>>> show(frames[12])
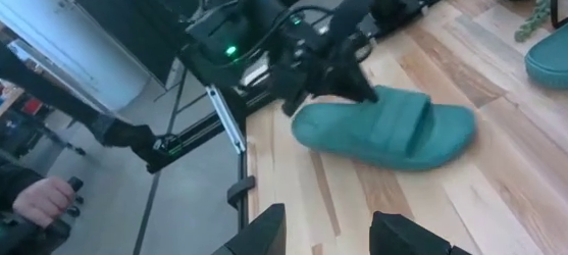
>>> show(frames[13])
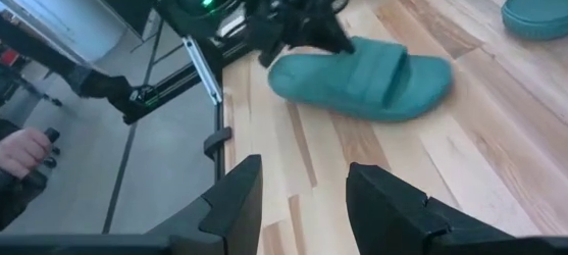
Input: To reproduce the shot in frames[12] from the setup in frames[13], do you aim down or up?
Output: up
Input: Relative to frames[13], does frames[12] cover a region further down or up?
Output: up
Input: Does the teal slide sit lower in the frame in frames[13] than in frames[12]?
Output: no
